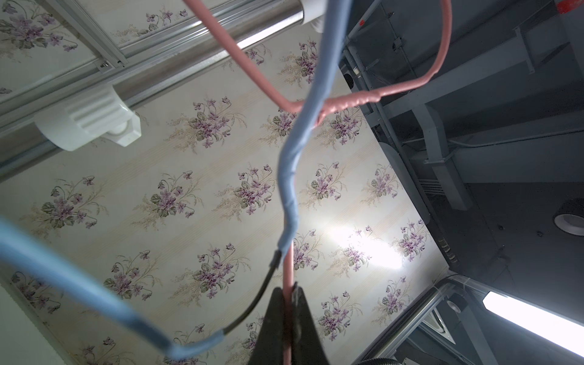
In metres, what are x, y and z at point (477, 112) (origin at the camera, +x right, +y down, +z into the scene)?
(1.853, -0.622, 2.002)

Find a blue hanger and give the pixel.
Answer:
[287, 172]

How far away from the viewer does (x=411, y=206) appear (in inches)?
28.76

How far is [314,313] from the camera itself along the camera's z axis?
2.064 ft

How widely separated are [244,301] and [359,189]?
47.9cm

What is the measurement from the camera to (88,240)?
0.486 meters

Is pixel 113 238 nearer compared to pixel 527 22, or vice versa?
pixel 113 238

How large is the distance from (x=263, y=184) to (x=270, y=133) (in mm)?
145

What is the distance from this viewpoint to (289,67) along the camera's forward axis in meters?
0.625

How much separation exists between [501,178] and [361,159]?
1946 mm

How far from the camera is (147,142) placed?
20.51 inches

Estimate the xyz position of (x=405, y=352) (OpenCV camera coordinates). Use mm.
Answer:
(391, 538, 682)

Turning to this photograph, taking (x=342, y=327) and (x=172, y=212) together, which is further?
(x=342, y=327)

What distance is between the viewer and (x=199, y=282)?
21.65 inches

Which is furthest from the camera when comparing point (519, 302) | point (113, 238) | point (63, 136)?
point (519, 302)

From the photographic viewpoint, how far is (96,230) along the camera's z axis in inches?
19.28

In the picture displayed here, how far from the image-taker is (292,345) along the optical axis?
76mm

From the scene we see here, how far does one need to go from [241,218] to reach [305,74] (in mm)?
457
